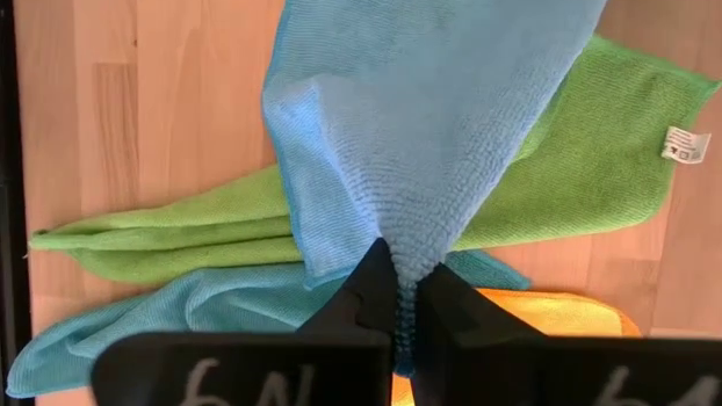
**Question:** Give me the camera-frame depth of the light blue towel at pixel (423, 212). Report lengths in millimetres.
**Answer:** Depth: 101 millimetres.

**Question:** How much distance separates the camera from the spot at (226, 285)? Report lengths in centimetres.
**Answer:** Looks like 25.4 centimetres.

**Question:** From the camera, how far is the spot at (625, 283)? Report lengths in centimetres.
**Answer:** About 26.6 centimetres from the camera.

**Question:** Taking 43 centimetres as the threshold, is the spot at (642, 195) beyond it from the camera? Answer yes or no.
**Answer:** No

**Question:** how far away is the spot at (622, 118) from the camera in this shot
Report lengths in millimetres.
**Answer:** Around 249 millimetres.

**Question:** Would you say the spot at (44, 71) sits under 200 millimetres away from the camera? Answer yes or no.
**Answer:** No

